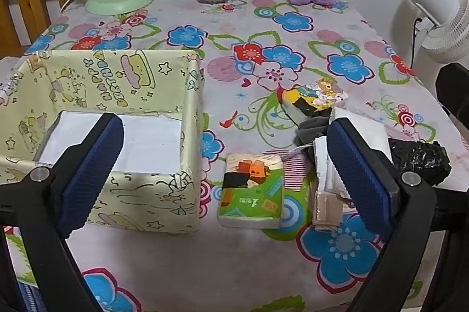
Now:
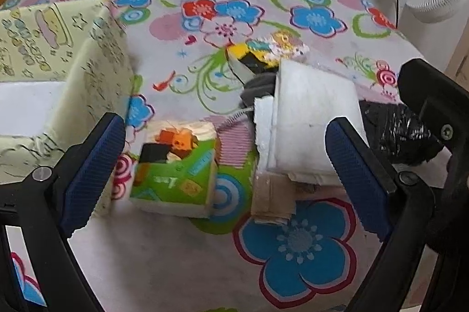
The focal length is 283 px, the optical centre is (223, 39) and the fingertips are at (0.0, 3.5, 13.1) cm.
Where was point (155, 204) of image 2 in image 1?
[240, 219]
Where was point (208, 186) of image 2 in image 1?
[281, 204]
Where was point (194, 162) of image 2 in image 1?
[270, 186]
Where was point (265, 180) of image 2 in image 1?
[323, 198]
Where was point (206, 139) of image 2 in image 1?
[275, 169]
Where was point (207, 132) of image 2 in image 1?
[276, 163]
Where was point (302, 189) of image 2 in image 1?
[347, 205]
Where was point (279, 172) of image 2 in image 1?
[333, 192]
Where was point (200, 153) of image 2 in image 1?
[274, 180]
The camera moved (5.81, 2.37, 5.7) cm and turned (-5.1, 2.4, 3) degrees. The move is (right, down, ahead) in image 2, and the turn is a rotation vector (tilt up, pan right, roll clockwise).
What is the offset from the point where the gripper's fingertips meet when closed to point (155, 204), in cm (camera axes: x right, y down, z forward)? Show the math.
Same point in image 1: (240, 219)
Lens distortion: too large to triangulate
Depth ≈ 15.8 cm
Right of the camera ≈ -4.4 cm
Down from the camera ≈ 10.8 cm
Offset = (right, down, depth) - fingertips = (-4.4, 10.8, 15.8) - (0.0, 3.5, 13.1) = (-4.4, 7.3, 2.7) cm
Between the fingers? no
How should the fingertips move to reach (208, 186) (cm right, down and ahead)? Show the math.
Same point in image 1: (281, 204)
Lens distortion: too large to triangulate
Depth ≈ 16.7 cm
Right of the camera ≈ -1.0 cm
Down from the camera ≈ 9.6 cm
Offset = (right, down, depth) - fingertips = (-1.0, 9.6, 16.7) - (0.0, 3.5, 13.1) = (-1.0, 6.1, 3.6) cm
Between the fingers? no
